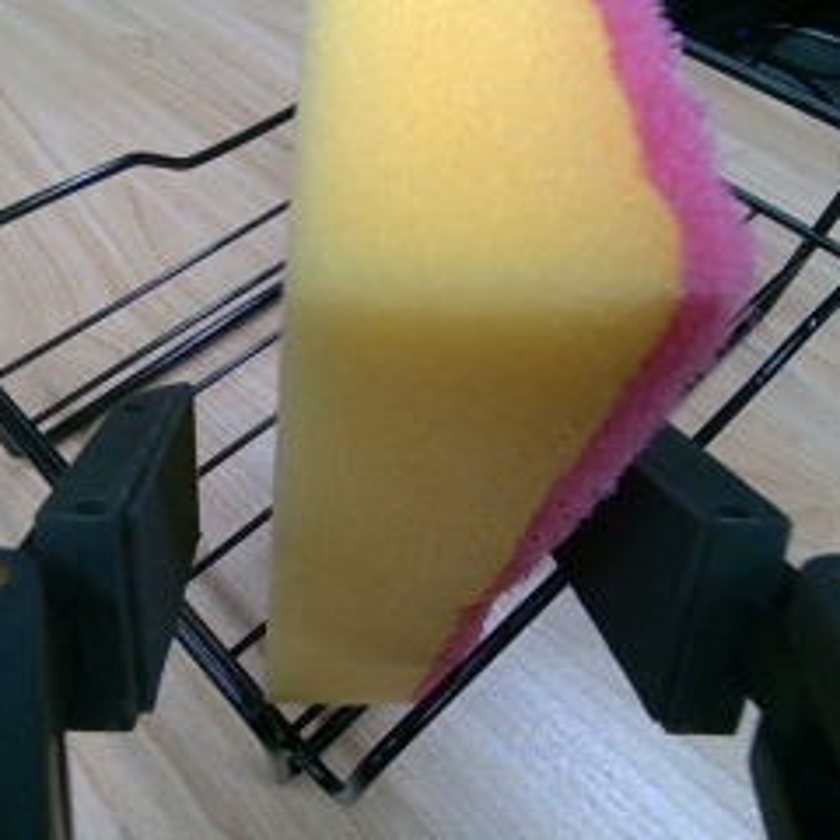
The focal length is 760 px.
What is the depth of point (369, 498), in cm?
6.6
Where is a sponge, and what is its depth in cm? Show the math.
Location: (484, 330)
Edges: (281, 343), (701, 364)
Size in pixels = sqrt((701 - 281)^2 + (364 - 343)^2) = 421 px
True size: about 2.6 cm
Depth = focal length * true size / size in pixels = 760 * 2.6 / 421 = 4.7 cm
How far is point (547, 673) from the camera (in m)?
0.171
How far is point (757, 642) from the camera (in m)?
0.073
